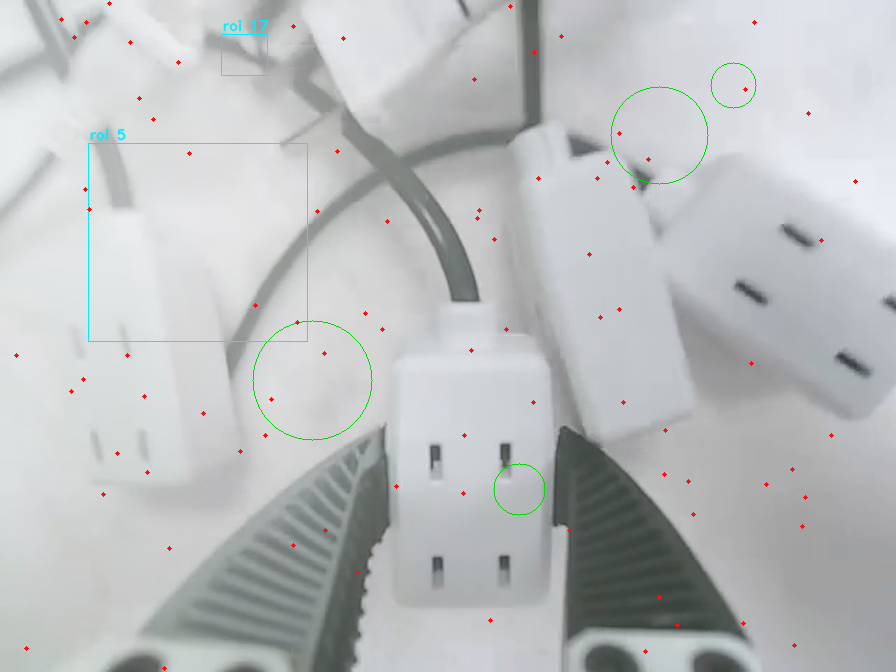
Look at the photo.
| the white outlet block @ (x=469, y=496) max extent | 5 cm |
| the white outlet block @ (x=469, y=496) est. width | 3 cm |
